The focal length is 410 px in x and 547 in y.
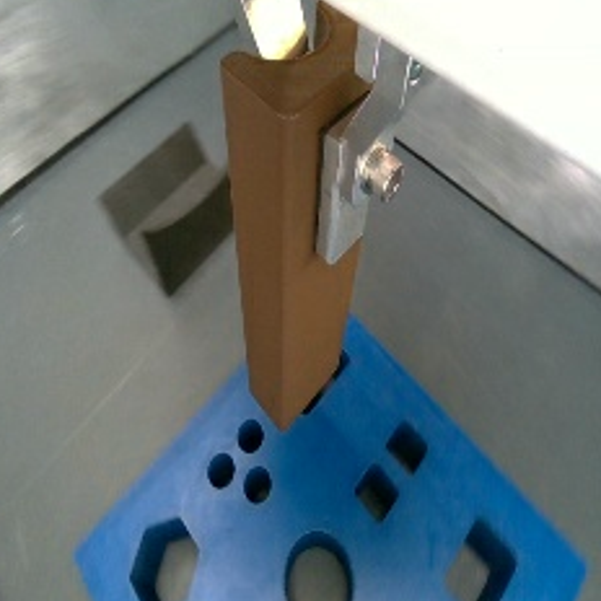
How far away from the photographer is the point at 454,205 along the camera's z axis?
0.441m

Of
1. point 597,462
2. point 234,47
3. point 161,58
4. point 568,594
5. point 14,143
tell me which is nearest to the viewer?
point 568,594

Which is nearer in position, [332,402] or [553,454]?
[332,402]

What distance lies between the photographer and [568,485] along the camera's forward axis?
31.9cm

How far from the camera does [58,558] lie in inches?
11.86

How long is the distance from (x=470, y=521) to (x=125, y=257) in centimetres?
36.1

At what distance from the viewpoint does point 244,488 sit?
0.276m

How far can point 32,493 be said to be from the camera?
0.321m

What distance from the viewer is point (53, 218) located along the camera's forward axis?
445 mm

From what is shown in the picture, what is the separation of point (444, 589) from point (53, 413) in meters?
0.327

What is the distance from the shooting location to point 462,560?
0.298 m

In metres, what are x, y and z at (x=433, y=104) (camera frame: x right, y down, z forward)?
(0.149, -0.164, 0.455)

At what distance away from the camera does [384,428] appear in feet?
0.948

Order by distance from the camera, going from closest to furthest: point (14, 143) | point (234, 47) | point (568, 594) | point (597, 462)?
point (568, 594), point (597, 462), point (14, 143), point (234, 47)

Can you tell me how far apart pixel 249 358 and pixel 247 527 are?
0.107 m

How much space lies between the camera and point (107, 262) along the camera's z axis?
41.8 cm

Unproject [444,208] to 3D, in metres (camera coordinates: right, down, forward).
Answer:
(0.154, -0.074, 0.439)

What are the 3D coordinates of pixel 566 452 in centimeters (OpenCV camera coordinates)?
(21.3, 9.1, 33.0)

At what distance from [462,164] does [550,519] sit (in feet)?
0.884

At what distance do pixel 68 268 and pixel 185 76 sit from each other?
259mm

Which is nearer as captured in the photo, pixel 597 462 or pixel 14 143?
pixel 597 462

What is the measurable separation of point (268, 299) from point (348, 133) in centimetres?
6.3

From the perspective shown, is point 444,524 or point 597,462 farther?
point 597,462
